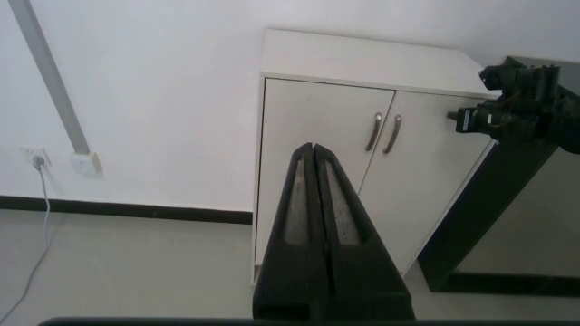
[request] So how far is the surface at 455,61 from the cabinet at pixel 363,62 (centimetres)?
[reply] Roughly 24.1 cm.
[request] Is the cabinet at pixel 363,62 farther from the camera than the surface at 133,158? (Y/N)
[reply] N.
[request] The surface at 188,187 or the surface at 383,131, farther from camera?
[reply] The surface at 188,187.
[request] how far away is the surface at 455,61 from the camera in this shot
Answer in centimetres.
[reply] Roughly 64.7 cm.
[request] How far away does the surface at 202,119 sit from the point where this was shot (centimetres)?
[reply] Roughly 82.6 cm.
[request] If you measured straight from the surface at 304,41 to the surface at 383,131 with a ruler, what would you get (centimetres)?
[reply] Roughly 25.8 cm.
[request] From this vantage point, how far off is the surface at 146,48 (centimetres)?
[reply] Roughly 70.3 cm.
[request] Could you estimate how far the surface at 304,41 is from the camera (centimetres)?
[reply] Roughly 62.9 cm.
